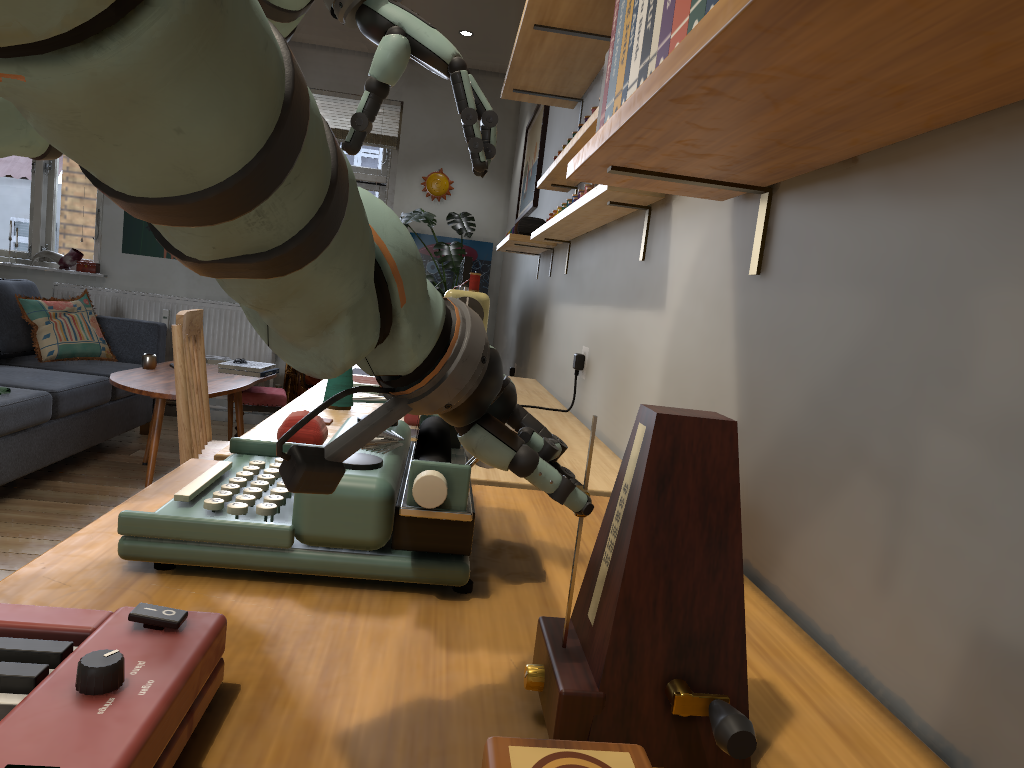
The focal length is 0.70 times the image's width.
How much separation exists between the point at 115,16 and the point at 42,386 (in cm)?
354.8

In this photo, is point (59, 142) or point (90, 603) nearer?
point (59, 142)

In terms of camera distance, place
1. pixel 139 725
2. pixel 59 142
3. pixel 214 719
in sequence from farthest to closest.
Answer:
pixel 214 719
pixel 139 725
pixel 59 142

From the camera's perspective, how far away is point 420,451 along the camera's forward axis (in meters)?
0.657

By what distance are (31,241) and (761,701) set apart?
18.181ft

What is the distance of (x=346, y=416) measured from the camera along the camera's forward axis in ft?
4.592

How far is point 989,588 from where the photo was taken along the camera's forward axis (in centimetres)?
45.3

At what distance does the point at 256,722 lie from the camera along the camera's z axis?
41.4cm

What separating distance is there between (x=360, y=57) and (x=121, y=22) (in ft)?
16.528

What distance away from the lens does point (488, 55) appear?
4454 mm

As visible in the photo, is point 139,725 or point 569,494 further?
point 569,494

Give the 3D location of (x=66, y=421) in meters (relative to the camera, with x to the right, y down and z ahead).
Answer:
(-1.971, 0.166, 3.203)

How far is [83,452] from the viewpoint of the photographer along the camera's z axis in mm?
3707

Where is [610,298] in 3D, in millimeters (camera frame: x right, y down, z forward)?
(215, -186, 1579)

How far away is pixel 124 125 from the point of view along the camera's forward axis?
0.564 feet

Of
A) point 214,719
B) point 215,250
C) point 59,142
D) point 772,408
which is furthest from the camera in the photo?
point 772,408

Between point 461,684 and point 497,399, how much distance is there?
198 mm

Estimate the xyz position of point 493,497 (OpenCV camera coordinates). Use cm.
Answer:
(-2.4, 14.9, 94.8)

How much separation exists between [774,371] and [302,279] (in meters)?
0.621

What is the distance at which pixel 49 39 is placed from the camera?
147 mm

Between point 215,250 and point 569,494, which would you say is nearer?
point 215,250

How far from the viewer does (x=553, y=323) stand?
235.2 centimetres

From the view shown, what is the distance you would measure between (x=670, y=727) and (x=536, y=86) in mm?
2043
